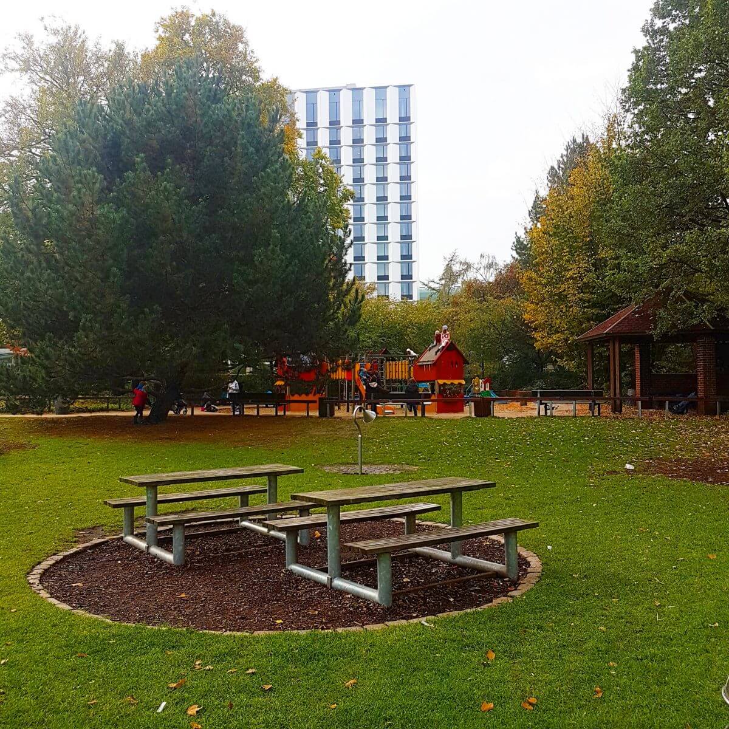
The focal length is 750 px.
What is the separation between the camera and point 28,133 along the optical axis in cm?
2567

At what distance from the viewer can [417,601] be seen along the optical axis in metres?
5.45

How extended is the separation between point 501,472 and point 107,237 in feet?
31.9

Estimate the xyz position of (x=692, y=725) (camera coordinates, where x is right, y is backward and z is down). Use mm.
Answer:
(1503, -3424, 1651)

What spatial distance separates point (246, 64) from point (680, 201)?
1819cm

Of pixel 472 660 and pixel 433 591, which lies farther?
pixel 433 591

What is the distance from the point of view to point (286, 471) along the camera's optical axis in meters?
7.52

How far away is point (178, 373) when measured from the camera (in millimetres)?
19359

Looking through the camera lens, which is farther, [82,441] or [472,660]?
[82,441]

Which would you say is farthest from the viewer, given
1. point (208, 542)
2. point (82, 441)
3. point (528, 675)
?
point (82, 441)

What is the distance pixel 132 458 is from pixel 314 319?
267 inches

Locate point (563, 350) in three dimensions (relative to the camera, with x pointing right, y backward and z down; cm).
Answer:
(869, -3266, -60)

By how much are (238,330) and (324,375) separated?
3648 millimetres

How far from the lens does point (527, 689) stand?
3801mm

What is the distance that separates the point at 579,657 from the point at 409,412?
2478 cm

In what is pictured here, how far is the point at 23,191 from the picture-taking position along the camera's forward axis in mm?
19469

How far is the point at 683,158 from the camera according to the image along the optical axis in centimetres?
1680

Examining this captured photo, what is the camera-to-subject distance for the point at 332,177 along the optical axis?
3044cm

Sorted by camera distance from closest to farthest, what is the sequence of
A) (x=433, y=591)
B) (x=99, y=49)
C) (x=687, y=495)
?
(x=433, y=591), (x=687, y=495), (x=99, y=49)

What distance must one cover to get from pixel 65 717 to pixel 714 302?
2105 centimetres

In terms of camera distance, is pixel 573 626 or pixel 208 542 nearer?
pixel 573 626

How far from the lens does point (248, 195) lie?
720 inches

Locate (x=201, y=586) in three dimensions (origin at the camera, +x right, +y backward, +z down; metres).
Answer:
(-1.28, -5.89, 1.75)
